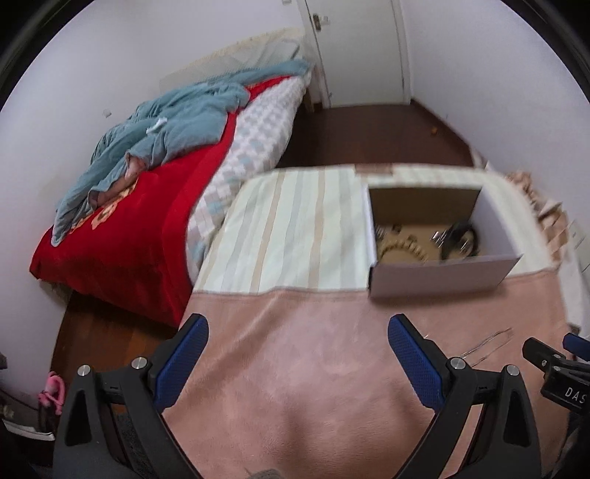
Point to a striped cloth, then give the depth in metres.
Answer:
(295, 228), 0.342 metres

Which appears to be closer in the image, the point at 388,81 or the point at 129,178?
the point at 129,178

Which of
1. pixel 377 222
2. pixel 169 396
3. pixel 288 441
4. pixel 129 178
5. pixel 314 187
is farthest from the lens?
pixel 129 178

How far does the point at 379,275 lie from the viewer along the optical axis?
0.673ft

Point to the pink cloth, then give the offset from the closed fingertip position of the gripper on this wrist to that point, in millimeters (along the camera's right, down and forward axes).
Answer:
[295,350], offset (-1, 74, 99)

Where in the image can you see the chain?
(490, 343)

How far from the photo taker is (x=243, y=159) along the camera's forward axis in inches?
20.00

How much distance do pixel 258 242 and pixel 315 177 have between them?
0.175 metres

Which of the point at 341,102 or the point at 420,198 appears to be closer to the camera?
the point at 420,198

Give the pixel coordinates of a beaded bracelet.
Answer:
(403, 246)

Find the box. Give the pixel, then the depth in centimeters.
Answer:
[438, 280], 20.1 centimeters

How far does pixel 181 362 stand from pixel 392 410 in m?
0.201

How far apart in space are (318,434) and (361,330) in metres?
0.122

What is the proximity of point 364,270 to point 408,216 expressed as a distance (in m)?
0.104

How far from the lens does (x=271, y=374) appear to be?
0.217 metres

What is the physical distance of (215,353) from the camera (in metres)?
0.240

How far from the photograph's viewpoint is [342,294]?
261mm

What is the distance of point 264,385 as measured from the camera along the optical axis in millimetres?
209

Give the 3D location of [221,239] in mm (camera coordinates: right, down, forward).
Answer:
(-126, -18, 364)

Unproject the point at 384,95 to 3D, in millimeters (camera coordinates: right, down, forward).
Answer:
(900, -1575, 1784)

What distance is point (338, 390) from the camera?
0.193m

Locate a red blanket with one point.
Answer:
(147, 221)

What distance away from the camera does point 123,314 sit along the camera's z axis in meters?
0.876
